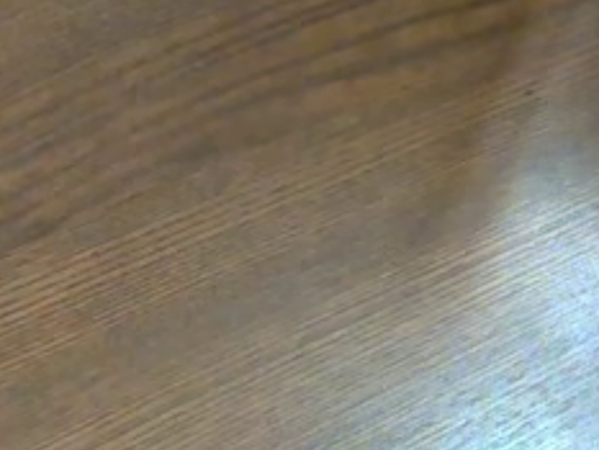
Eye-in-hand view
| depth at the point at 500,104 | 28.6 cm |
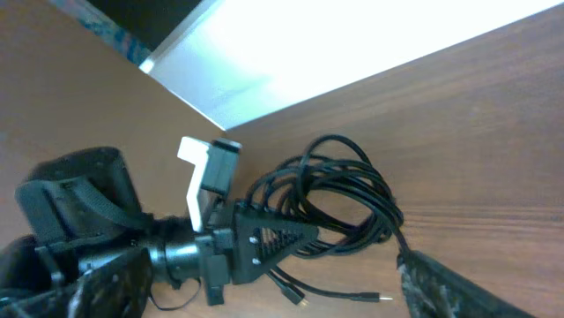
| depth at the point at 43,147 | 79.1 cm |
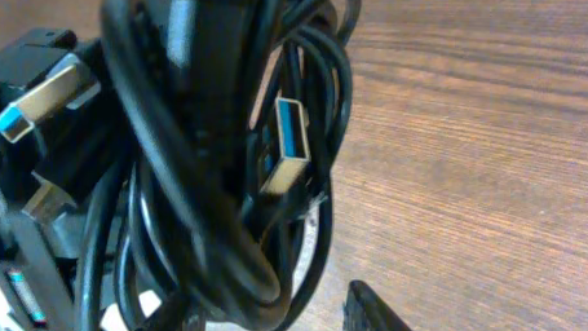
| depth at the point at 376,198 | 27.4 cm |
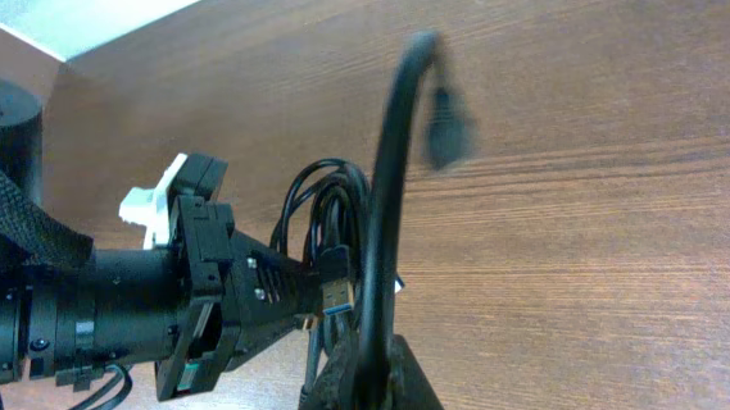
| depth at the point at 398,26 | 48.2 cm |
